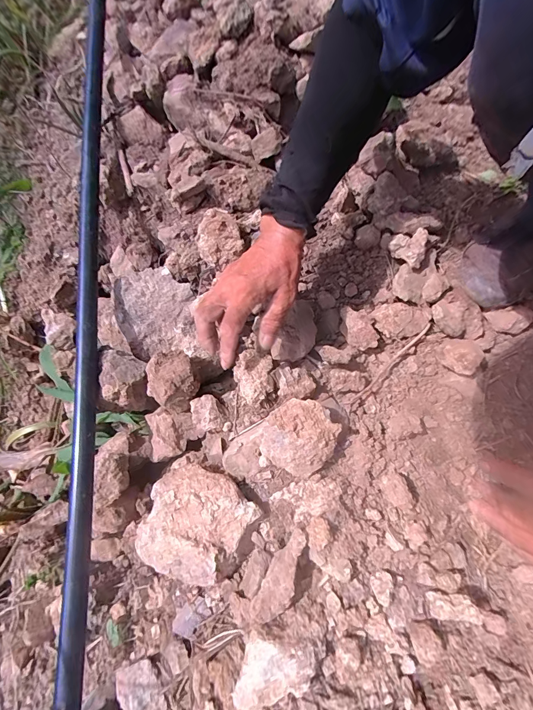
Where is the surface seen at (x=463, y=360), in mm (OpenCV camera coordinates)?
(253, 7, 430)

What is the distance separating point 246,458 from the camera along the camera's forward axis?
427 millimetres

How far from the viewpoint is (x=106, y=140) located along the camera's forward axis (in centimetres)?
61.6

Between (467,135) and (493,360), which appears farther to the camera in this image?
(467,135)

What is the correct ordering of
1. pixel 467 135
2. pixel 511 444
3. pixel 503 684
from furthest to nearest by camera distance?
pixel 467 135 > pixel 511 444 > pixel 503 684

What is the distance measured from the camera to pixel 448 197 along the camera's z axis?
0.536 m

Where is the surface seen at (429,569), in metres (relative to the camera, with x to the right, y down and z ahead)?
(0.180, 0.237, 0.370)

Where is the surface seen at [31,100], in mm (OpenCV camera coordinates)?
(-878, -953, 1254)

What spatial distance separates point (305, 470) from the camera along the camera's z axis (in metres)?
0.410

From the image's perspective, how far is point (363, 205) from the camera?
1.650 ft

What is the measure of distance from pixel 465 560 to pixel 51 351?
2.726 ft

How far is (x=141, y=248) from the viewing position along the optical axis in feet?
2.055

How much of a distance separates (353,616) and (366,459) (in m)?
0.163

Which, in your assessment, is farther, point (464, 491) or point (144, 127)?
point (144, 127)

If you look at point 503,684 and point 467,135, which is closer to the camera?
point 503,684

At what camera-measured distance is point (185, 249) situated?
50.3 centimetres

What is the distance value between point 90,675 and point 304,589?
379 mm

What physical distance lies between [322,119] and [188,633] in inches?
22.77

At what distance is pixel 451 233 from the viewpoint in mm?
521

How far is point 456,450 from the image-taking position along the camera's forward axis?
0.437 meters

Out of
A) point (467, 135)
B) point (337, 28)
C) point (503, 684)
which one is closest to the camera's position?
point (337, 28)

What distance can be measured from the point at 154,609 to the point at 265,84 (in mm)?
746

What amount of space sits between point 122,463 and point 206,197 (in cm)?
41.5
